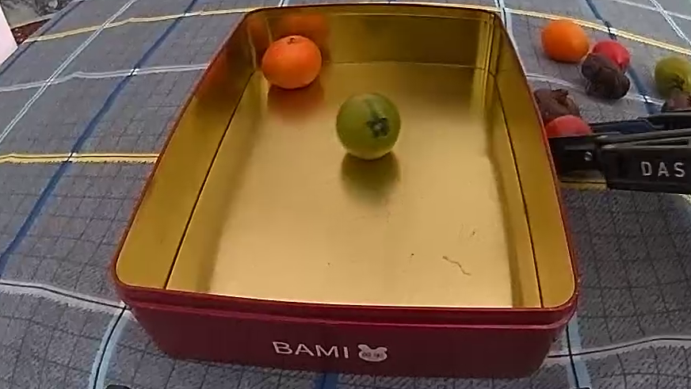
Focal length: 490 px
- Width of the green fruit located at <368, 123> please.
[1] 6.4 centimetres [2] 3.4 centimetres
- [2] 3.4 centimetres
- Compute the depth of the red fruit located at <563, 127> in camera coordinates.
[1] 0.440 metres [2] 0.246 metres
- [2] 0.246 metres
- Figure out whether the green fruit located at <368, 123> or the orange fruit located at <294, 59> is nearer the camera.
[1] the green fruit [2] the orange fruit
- [1] the green fruit
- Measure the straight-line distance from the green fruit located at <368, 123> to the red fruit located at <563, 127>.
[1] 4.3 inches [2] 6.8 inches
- [1] 4.3 inches
